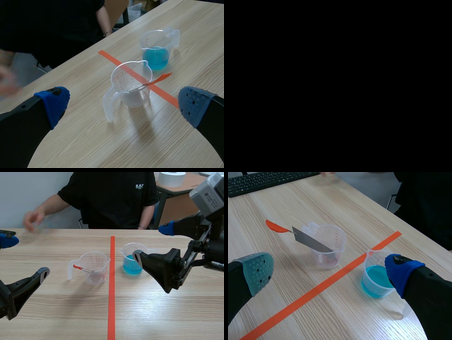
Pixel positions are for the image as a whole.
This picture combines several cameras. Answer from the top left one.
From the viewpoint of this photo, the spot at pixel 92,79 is 44 cm away.
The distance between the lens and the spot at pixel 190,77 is 37 cm.
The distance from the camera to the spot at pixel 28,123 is 7 cm.
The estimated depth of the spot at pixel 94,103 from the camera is 38 cm.
